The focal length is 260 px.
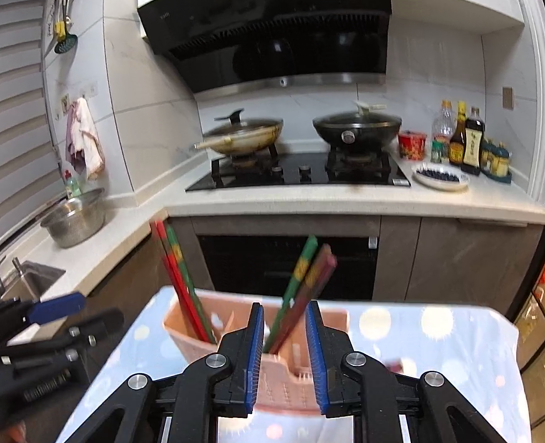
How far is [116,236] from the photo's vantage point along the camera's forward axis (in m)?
0.665

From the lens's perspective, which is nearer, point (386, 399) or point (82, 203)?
point (386, 399)

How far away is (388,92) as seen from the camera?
982mm

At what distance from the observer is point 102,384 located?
0.977 feet

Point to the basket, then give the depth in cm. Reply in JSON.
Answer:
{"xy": [282, 380], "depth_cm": 21.3}

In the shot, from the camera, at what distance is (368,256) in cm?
74.1

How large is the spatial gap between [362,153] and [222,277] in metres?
0.691

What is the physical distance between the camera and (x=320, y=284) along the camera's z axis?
178mm

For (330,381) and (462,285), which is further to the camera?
(462,285)

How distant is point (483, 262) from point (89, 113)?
1465 millimetres

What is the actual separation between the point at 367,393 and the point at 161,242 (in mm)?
260

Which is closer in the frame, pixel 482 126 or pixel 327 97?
pixel 482 126

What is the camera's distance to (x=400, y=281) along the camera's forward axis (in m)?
0.752

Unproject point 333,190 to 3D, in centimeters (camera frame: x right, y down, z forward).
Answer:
(17.6, -9.1, 73.0)

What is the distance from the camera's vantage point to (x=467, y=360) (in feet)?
0.862

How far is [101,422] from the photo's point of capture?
41 millimetres

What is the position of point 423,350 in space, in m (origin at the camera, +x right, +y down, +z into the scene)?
(0.227, 0.188, 0.304)

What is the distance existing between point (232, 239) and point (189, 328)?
56.9cm
